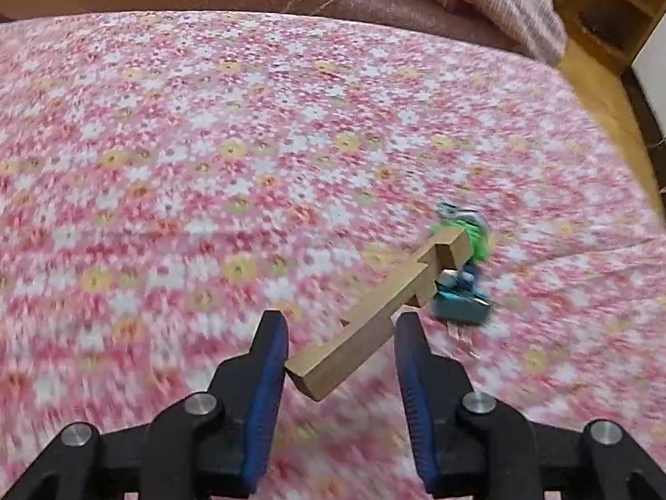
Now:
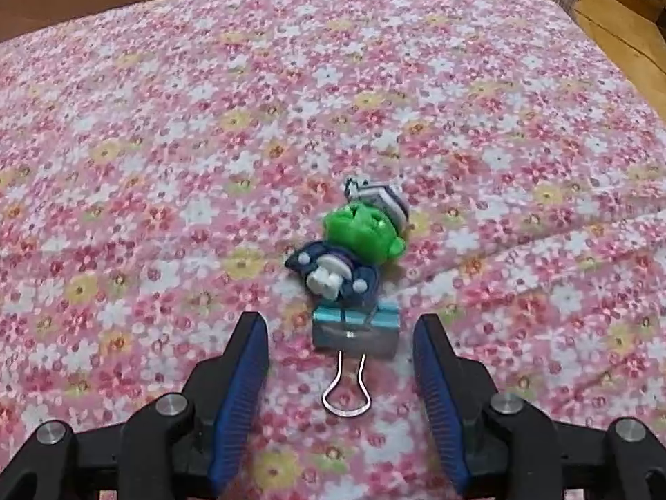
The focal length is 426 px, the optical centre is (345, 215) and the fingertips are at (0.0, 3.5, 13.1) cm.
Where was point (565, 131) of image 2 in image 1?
[573, 182]
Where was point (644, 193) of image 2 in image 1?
[624, 233]
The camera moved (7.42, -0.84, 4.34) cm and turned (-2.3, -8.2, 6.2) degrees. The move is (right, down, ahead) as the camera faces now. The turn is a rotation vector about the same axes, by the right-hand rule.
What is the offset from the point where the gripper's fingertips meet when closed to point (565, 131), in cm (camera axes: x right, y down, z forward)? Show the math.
In image 1: (573, 182)
Lens distortion: too large to triangulate
Depth ≈ 18.5 cm
Right of the camera ≈ 10.7 cm
Down from the camera ≈ -4.1 cm
From the fingertips = (right, down, depth) − fingertips = (10.7, -4.1, 18.5) − (0.0, 3.5, 13.1) = (10.7, -7.6, 5.4) cm
Is that point where the fingertips would close? no
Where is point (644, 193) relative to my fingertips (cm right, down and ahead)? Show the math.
In image 1: (624, 233)
Lens distortion: too large to triangulate
Depth ≈ 16.3 cm
Right of the camera ≈ 14.0 cm
Down from the camera ≈ -1.0 cm
From the fingertips = (right, down, depth) − fingertips = (14.0, -1.0, 16.3) − (0.0, 3.5, 13.1) = (14.0, -4.5, 3.2) cm
Is that point where the fingertips would close? no
